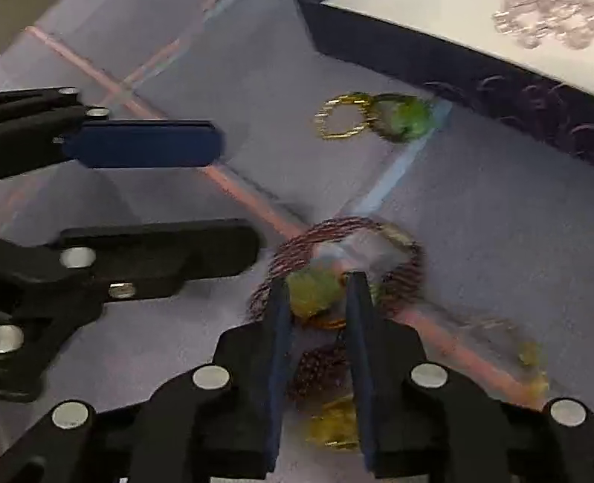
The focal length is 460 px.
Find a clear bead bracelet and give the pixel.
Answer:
[545, 13]

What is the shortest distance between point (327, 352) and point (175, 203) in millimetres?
92

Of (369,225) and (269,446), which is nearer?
(269,446)

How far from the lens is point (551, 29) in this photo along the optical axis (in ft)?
0.524

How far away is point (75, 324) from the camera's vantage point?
0.097 metres

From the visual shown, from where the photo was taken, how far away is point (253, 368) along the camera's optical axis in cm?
8.8

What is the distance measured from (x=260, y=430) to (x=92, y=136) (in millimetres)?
121

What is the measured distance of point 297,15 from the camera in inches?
8.87

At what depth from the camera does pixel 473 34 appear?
0.174 m

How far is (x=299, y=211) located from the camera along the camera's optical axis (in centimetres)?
16.2

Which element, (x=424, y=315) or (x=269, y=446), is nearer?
(x=269, y=446)

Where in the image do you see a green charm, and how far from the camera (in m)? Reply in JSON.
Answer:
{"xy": [376, 117], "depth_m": 0.166}

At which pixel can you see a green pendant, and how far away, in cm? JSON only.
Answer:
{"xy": [313, 292], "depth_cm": 13.8}

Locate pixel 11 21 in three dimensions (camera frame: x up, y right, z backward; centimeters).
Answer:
(59.5, -83.2, -100.7)

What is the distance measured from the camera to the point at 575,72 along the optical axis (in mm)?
147

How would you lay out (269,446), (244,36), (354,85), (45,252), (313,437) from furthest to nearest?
(244,36), (354,85), (313,437), (45,252), (269,446)

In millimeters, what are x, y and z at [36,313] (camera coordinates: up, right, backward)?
(-18, -58, -89)

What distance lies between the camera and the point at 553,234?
0.125 meters

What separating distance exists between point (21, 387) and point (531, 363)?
0.412 ft

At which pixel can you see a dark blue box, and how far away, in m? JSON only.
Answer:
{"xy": [571, 124], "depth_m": 0.123}

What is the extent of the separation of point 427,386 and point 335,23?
0.498 ft
